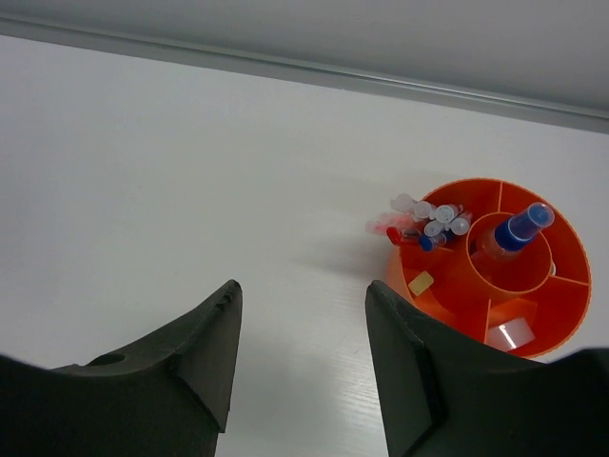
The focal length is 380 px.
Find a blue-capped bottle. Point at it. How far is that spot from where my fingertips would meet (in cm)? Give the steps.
Where the fingertips would meet: at (304, 290), depth ≈ 14.9 cm
Blue-capped bottle: at (500, 245), depth ≈ 26.8 cm
Forward = object depth - fingertip depth = 26.8 - 14.9 = 11.9 cm
Right of the fingertips ≈ 14.0 cm
Down from the fingertips ≈ -1.3 cm
Total distance = √(forward² + right² + down²) = √(11.9² + 14.0² + (-1.3)²) = 18.4 cm
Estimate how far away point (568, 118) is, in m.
0.470
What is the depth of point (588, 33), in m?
0.409
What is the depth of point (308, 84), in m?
0.478
